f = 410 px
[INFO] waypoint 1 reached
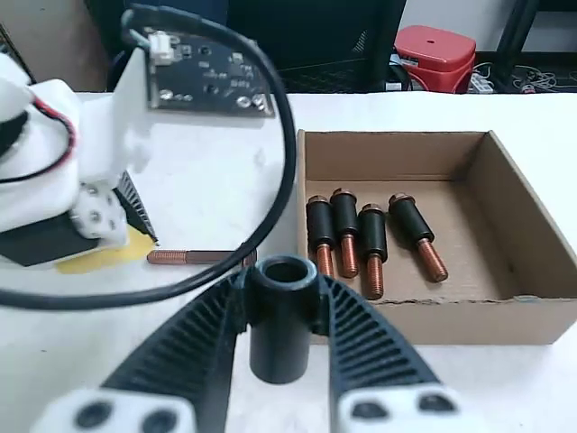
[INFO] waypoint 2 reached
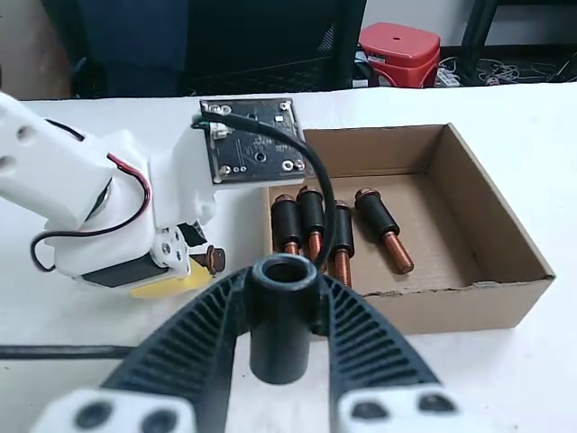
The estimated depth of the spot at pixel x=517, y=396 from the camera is 21.8 centimetres.
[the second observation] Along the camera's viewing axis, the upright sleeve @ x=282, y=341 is 12.4 centimetres out.
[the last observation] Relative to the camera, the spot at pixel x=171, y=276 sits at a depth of 20.4 centimetres.
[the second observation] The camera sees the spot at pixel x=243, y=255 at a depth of 28.5 centimetres.
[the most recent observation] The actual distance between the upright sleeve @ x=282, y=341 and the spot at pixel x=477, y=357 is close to 15.9 centimetres.
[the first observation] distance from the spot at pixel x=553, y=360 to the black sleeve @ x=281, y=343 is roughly 19.0 centimetres
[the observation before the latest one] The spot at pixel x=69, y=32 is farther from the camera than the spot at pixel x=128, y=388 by 128.6 centimetres.
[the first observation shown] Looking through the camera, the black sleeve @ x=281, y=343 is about 12.5 centimetres away.
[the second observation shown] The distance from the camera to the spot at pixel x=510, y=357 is 23.4 centimetres.
